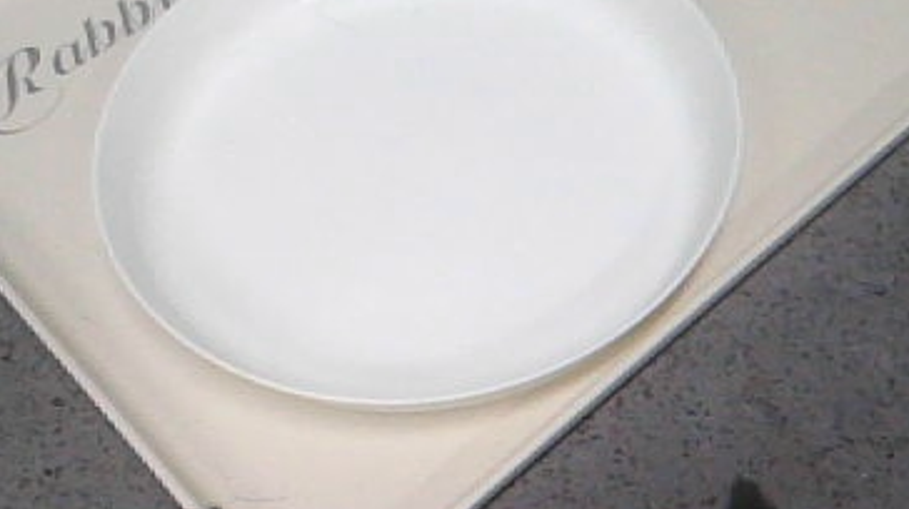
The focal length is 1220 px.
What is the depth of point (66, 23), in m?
0.41
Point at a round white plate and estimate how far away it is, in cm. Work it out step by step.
Pixel: (420, 150)
Endpoints: (96, 157), (737, 157)
Size in the image = 737 − 96 = 641 px
True size ≈ 18.2 cm
Depth = focal length × true size / size in the image = 1220 × 18.2 / 641 = 34.6 cm
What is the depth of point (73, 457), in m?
0.32
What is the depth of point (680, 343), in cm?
32.7
